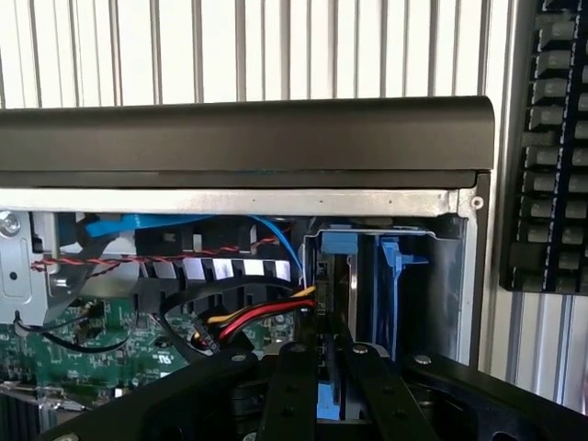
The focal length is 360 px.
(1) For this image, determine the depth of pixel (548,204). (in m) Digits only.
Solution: 0.265
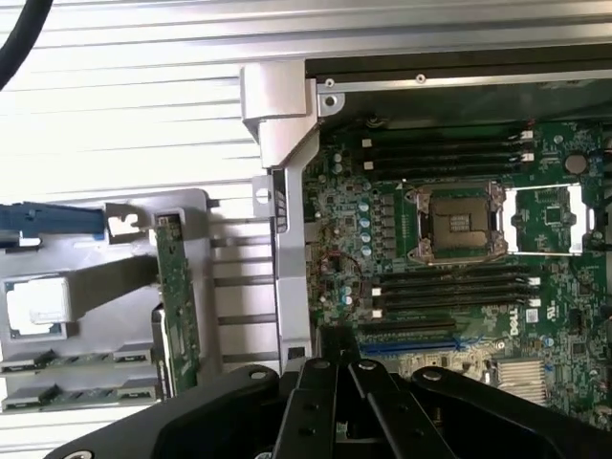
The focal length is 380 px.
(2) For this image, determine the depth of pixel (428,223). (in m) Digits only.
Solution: 0.359
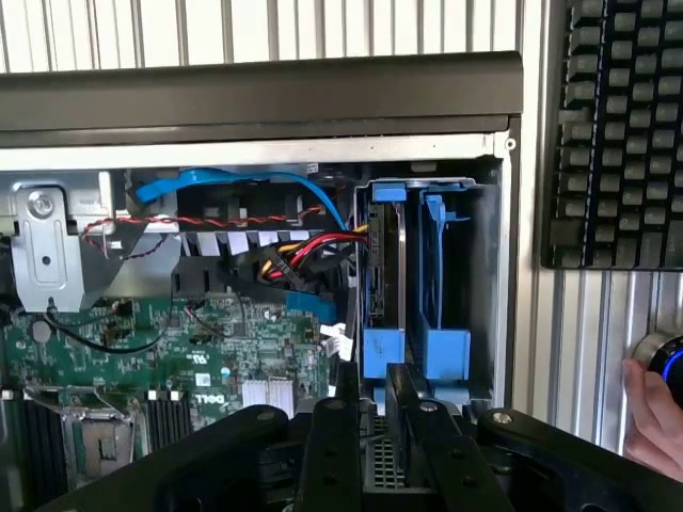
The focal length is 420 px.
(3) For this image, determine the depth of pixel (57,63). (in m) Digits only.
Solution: 0.370
